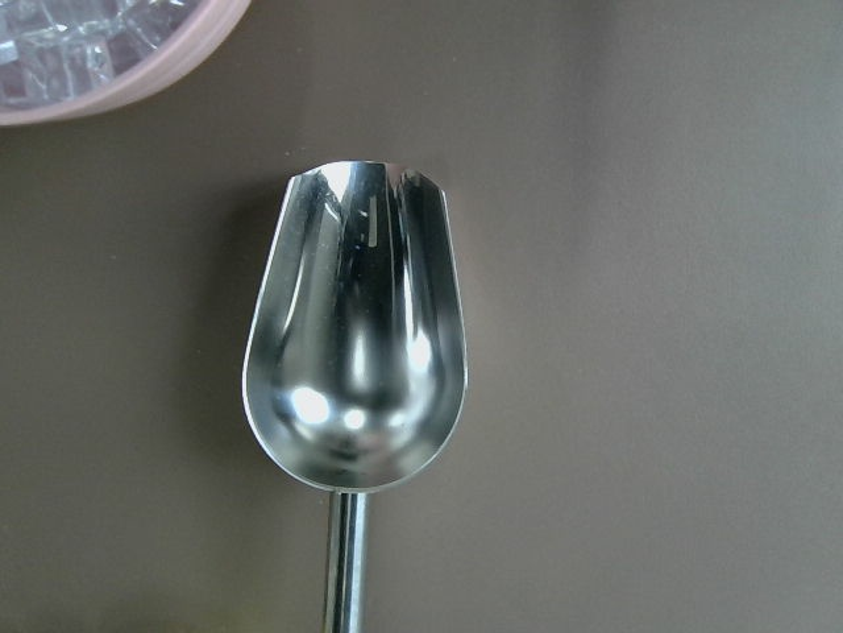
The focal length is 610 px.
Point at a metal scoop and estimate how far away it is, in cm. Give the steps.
Pixel: (356, 365)
Edges: (243, 374), (456, 417)
Apparent size = √((456 - 243)² + (417 - 374)²) = 217 px
Physical size ≈ 9.5 cm
Depth = focal length · physical size / apparent size = 610 · 9.5 / 217 = 26.7 cm
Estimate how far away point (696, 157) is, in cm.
28.8
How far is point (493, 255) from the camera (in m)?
0.296
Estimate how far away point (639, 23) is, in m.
0.279
